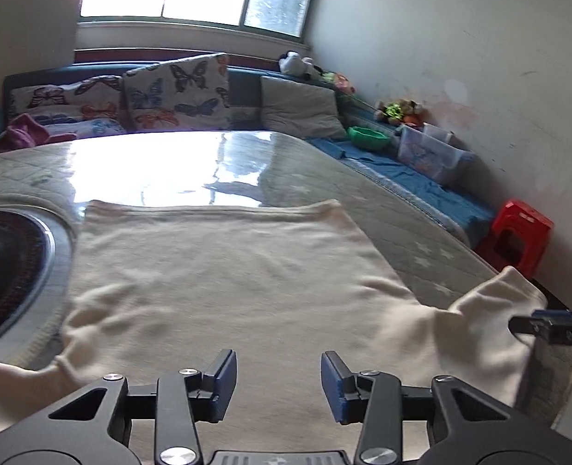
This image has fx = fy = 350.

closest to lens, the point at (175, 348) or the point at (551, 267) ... The point at (175, 348)
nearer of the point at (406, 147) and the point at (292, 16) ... The point at (406, 147)
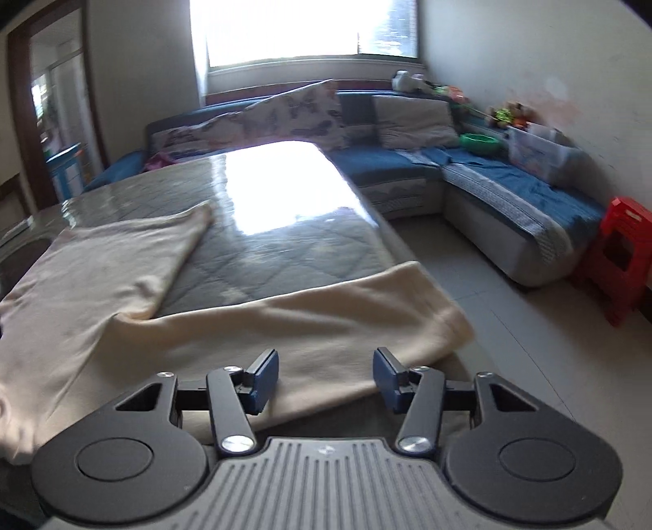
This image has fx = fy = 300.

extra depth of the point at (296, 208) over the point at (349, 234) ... 53 millimeters
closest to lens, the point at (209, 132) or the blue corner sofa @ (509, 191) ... The blue corner sofa @ (509, 191)
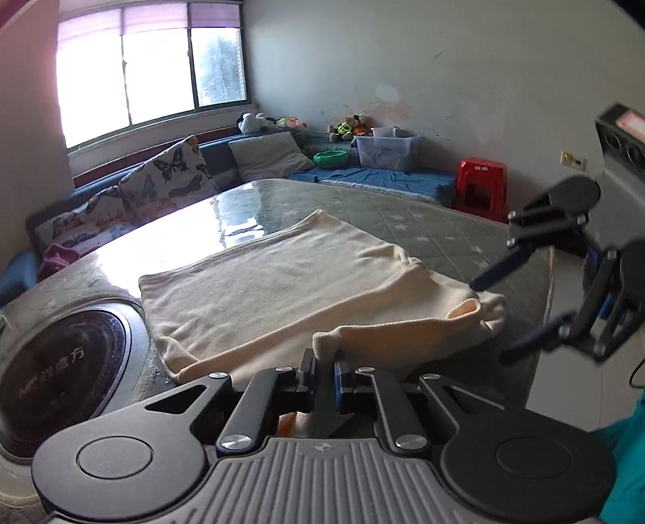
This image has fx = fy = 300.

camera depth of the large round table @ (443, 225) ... 421 millimeters
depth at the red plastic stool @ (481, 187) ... 1637 millimeters
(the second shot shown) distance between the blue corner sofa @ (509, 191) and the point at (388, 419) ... 1411 millimeters
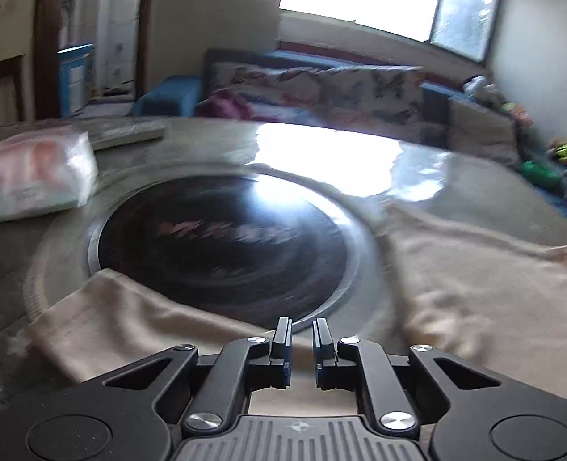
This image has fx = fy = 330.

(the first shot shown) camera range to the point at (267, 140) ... 669 millimeters
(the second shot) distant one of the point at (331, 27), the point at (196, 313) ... The point at (331, 27)
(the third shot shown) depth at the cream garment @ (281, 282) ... 315 millimeters
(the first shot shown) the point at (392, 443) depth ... 61 millimeters
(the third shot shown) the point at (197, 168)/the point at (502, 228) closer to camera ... The point at (502, 228)
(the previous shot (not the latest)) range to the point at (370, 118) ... 2155 millimeters
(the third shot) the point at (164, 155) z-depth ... 1606 millimeters
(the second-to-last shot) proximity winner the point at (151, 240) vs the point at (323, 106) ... The point at (151, 240)
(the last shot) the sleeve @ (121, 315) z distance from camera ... 191 millimeters
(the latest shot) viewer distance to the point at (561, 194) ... 1585 millimeters
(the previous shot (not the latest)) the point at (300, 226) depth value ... 433 millimeters
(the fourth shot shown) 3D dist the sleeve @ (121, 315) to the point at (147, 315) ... 19 millimeters
